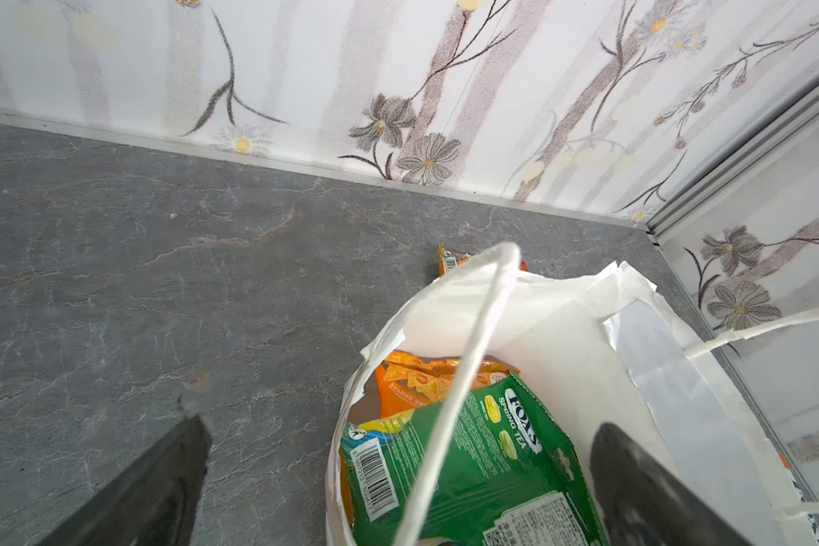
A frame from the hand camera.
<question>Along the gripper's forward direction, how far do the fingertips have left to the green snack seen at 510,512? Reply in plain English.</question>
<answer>It's 6.6 centimeters.</answer>
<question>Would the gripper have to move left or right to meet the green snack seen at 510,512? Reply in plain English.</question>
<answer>It's right for the green snack seen at 510,512.</answer>
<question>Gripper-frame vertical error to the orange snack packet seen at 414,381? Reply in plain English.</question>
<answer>In gripper coordinates, the vertical correction needed to align with the orange snack packet seen at 414,381 is 15.0 centimeters down.</answer>
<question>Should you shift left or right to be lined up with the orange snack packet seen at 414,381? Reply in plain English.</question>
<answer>For the orange snack packet seen at 414,381, it's right.</answer>
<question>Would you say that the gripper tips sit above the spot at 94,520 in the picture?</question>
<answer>Yes.</answer>
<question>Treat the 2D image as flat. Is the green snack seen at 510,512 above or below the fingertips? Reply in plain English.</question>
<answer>In the 2D image, the green snack seen at 510,512 is below the fingertips.</answer>
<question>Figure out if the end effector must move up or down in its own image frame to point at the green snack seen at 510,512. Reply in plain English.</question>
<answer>Needs to go down.</answer>
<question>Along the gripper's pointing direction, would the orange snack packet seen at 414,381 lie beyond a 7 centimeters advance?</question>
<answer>Yes</answer>
